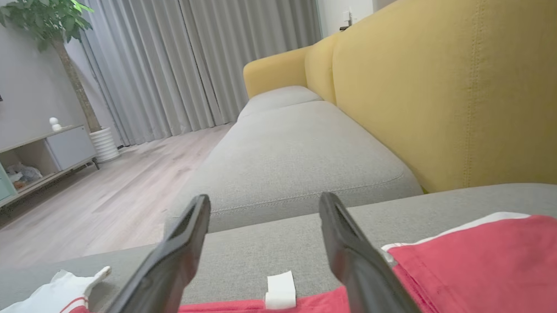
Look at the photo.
The spot at pixel [35, 42] lies at roughly 2.66 m from the camera.
From the lens, the spot at pixel [144, 93] is about 3.53 m away.
The distance from the camera to the spot at pixel [314, 71] comes out to 2.03 m.
Of the spot at pixel [190, 221] and the spot at pixel [115, 156], the lower depth value goes to the spot at pixel [190, 221].
The camera is separated from the spot at pixel [62, 179] by 2.63 m.
The range from the camera to the spot at pixel [55, 53] is 2.90 m.
